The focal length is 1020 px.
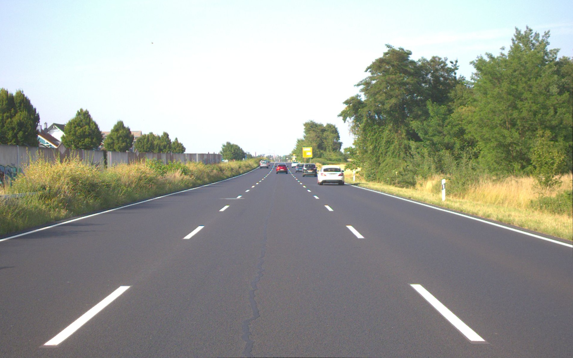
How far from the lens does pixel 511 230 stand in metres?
23.3

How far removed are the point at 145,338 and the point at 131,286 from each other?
12.3 feet

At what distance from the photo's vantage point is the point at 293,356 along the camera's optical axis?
26.0ft

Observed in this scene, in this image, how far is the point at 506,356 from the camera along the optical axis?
26.8ft

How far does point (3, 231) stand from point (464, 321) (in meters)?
13.4

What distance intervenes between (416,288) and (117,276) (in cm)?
408

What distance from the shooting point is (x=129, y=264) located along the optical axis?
15217 millimetres

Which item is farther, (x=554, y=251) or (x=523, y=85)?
(x=523, y=85)

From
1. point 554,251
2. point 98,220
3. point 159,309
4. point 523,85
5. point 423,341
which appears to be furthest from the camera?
point 523,85

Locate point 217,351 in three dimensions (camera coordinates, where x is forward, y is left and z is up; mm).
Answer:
(8242, 543, -1410)

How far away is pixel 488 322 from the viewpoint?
32.0ft

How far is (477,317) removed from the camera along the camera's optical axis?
10158mm

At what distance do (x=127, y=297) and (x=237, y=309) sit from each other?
1.52 metres

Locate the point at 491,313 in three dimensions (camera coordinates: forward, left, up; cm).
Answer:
(1048, -212, -141)

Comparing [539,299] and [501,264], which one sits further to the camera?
[501,264]

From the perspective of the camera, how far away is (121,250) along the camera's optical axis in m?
17.5

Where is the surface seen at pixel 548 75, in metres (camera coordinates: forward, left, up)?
(69.02, -17.79, 6.71)

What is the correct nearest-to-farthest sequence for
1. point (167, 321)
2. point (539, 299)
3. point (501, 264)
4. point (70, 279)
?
point (167, 321) < point (539, 299) < point (70, 279) < point (501, 264)

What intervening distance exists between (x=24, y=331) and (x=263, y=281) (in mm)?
4399

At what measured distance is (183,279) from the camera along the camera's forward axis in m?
13.2

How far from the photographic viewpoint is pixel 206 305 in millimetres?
10742

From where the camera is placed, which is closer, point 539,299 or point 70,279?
point 539,299

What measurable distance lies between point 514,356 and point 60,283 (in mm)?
6682
